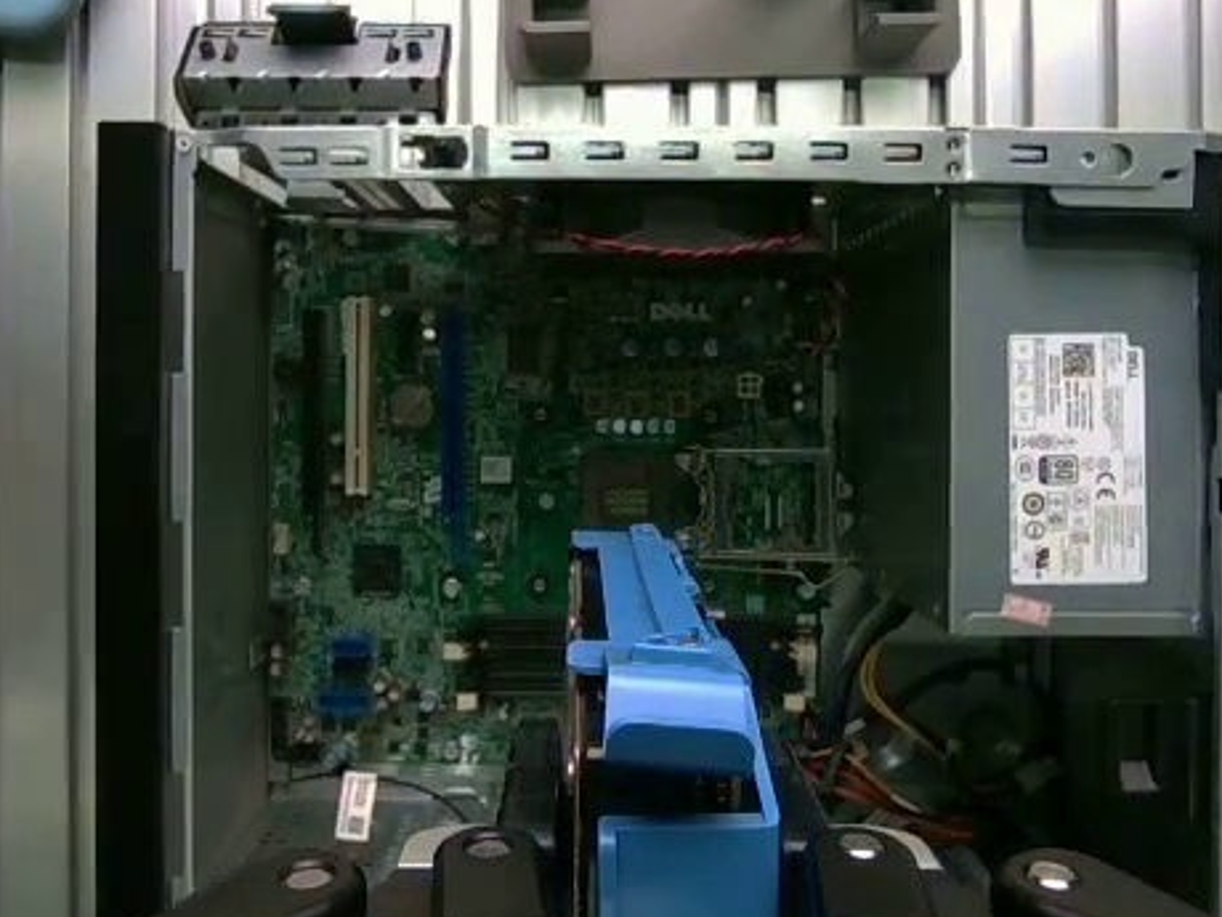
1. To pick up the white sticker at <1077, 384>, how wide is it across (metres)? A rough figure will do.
Approx. 0.04 m
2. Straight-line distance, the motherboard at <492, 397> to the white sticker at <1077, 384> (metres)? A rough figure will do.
Approx. 0.24 m
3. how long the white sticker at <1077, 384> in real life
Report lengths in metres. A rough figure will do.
Approx. 0.08 m
